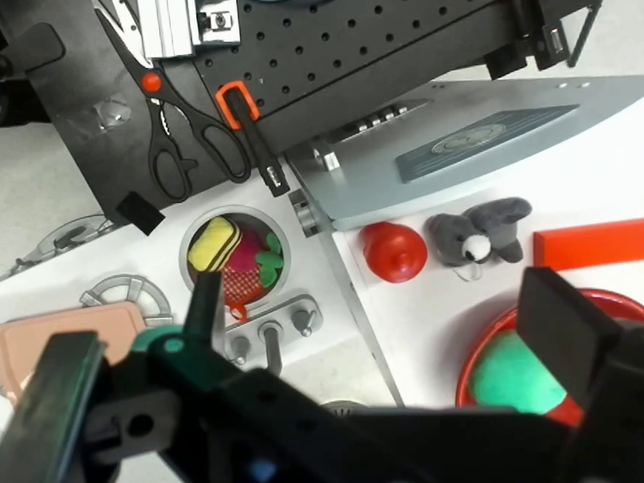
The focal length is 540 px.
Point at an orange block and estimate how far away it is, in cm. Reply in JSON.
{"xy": [584, 246], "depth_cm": 40.1}
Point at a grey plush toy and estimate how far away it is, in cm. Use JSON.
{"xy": [472, 235], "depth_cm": 37.2}
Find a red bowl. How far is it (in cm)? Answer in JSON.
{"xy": [611, 298], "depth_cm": 36.7}
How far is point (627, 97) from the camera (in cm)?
36.9
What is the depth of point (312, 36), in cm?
47.6
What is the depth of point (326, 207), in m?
0.437
